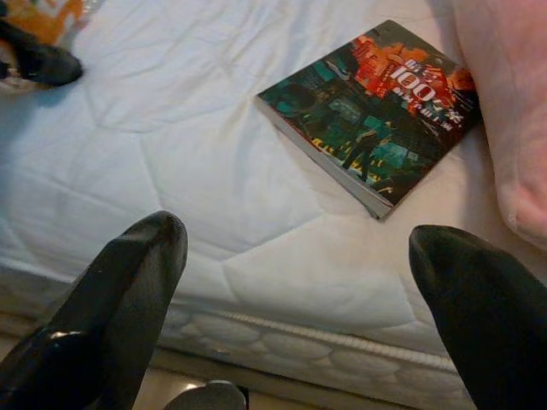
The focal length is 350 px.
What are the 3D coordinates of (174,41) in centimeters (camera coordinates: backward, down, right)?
(-30.6, -14.3, -9.1)

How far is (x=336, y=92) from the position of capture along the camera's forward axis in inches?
11.60

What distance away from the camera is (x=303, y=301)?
0.253 metres

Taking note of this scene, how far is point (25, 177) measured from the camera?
248 mm

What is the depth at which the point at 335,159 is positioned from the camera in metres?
0.260

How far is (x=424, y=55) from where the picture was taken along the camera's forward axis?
13.35 inches

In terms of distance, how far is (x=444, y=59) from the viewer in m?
0.340

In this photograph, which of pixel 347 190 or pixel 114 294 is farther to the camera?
pixel 347 190

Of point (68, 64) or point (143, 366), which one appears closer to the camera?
point (143, 366)

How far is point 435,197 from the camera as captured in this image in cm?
27.0

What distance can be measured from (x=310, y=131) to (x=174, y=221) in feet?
0.626

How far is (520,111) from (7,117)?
0.360 metres

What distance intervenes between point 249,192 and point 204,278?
0.236 feet

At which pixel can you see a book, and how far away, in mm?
(371, 102), 295 mm

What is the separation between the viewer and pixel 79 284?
6.4 centimetres

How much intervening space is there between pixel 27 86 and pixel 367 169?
0.266 metres

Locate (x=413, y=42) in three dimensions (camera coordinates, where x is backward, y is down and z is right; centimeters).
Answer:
(-34.7, -16.1, 13.7)

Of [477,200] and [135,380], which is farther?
[477,200]
